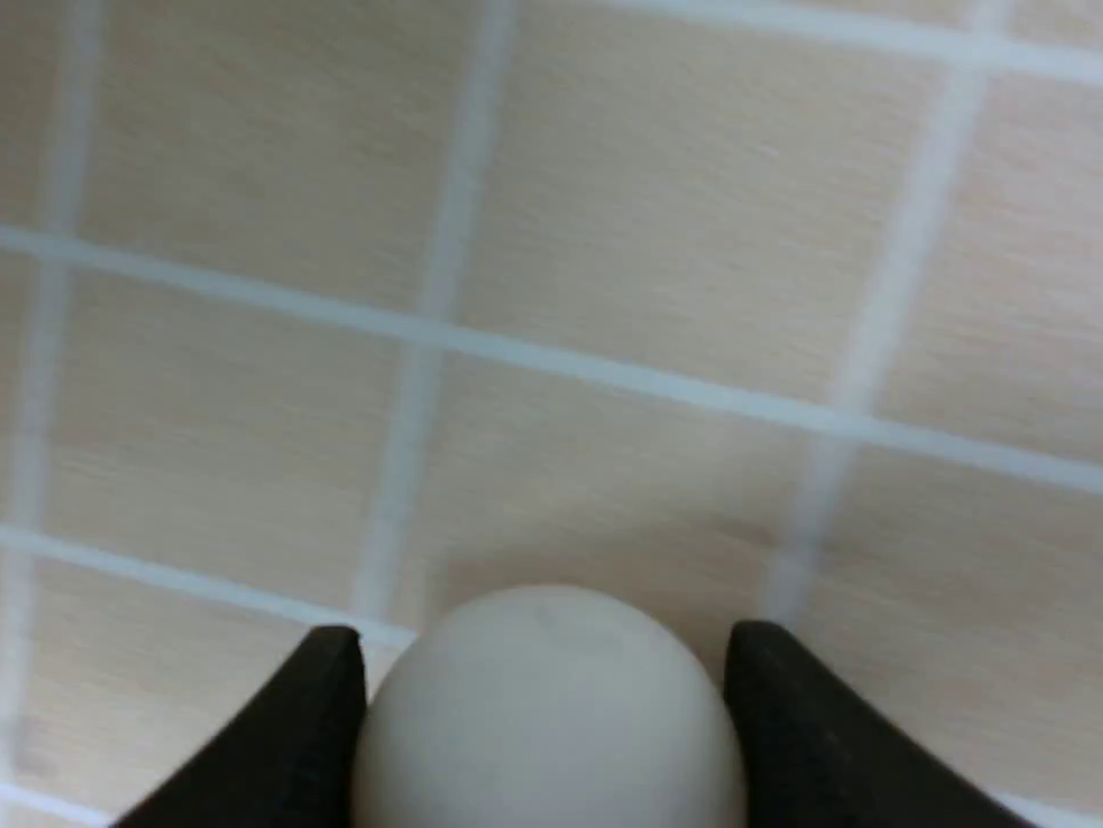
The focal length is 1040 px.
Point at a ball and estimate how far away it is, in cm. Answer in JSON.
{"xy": [548, 722], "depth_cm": 9.2}
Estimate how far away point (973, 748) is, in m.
0.117
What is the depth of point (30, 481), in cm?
13.1
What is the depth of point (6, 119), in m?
0.120
